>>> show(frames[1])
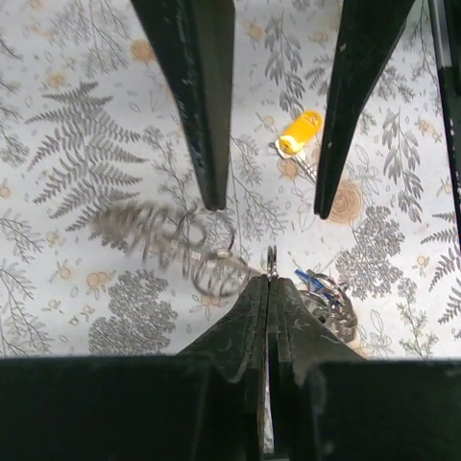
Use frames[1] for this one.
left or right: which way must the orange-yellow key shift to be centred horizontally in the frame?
left
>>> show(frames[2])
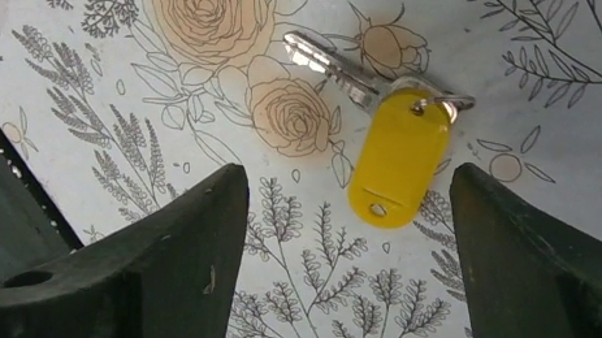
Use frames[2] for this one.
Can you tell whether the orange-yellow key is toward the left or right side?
right
